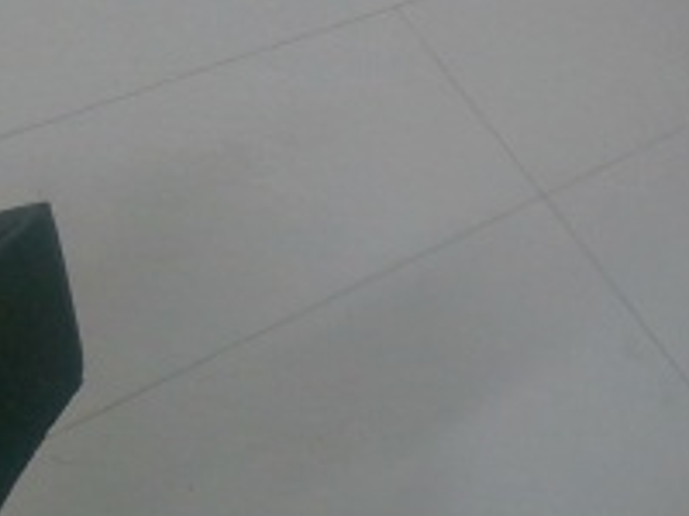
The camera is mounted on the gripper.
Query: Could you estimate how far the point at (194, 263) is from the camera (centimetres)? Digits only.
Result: 21.7
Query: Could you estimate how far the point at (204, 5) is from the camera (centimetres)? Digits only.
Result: 26.8
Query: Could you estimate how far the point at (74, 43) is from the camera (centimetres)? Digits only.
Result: 25.3
